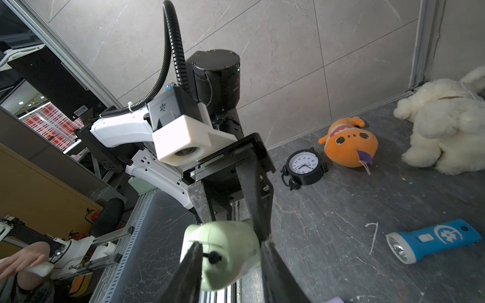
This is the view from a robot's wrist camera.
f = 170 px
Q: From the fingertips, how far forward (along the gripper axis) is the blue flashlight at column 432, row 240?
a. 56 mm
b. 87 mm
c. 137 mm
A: c
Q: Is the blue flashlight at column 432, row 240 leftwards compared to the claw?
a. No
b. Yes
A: a
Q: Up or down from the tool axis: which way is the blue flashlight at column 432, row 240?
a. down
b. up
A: a
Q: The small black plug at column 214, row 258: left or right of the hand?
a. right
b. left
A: b
